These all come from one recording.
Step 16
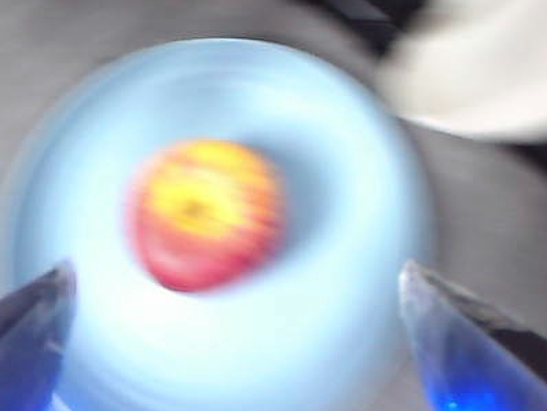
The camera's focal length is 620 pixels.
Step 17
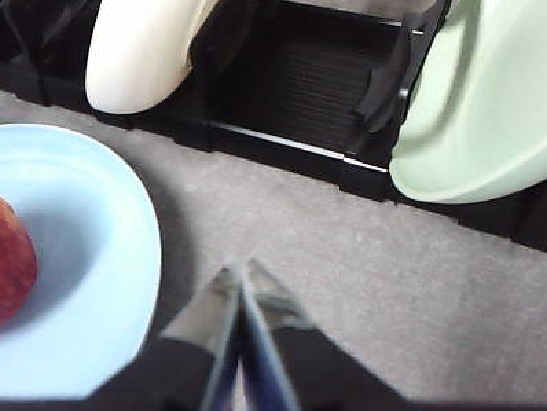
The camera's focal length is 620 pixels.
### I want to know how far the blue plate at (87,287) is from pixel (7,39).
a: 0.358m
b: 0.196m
b

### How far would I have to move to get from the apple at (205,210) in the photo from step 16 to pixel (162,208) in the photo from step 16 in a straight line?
0.017m

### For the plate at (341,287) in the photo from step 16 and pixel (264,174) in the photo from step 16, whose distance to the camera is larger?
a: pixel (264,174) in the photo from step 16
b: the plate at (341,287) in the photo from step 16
b

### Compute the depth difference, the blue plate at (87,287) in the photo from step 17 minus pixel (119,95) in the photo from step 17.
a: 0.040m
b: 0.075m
a

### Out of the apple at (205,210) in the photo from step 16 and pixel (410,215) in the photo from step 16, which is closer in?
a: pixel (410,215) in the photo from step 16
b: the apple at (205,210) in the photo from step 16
b

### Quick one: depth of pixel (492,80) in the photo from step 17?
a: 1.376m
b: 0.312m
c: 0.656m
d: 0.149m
b

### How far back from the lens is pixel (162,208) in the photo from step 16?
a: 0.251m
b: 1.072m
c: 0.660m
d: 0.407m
a

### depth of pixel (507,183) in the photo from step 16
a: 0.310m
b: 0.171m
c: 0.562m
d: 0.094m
a

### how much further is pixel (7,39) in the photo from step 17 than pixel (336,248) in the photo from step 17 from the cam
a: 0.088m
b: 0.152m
a

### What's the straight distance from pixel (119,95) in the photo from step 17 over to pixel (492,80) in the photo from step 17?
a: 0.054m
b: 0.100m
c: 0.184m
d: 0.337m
c

